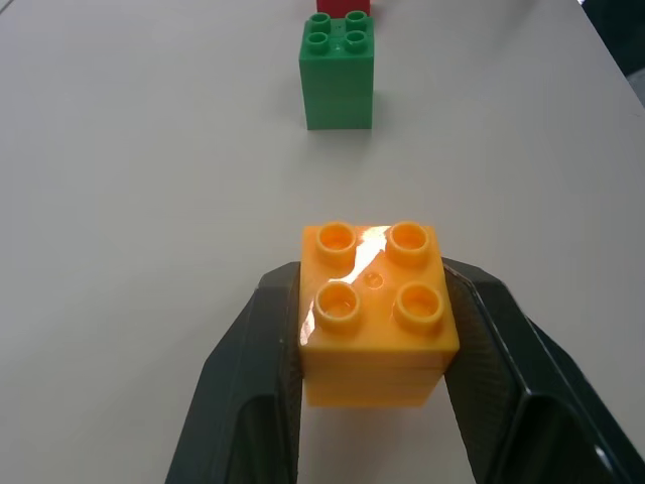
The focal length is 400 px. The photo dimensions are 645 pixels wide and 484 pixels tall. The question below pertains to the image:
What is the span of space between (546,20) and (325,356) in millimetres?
243

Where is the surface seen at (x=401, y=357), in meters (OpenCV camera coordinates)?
(0.015, 0.022, 0.077)

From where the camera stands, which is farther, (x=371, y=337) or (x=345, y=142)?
(x=345, y=142)

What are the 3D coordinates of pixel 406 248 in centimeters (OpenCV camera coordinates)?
(1.8, 0.1, 8.5)

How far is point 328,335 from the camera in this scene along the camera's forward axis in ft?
0.253

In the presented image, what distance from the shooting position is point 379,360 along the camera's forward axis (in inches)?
3.09

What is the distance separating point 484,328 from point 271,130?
0.149m

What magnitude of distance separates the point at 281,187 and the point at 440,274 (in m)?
0.097

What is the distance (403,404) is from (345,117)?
0.126 m

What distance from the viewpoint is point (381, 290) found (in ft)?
0.272

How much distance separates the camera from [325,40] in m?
0.156

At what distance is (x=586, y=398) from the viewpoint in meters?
0.059

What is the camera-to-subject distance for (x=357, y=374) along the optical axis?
0.275 feet

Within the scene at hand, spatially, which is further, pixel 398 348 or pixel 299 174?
pixel 299 174

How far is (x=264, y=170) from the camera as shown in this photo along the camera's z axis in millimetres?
174

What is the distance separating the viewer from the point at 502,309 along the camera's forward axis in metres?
0.070

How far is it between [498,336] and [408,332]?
17 mm

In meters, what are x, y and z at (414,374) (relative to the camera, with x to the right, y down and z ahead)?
(0.019, 0.028, 0.083)

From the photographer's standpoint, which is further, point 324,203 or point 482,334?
point 324,203

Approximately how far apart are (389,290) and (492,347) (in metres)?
0.024

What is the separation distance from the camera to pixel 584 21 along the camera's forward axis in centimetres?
22.0
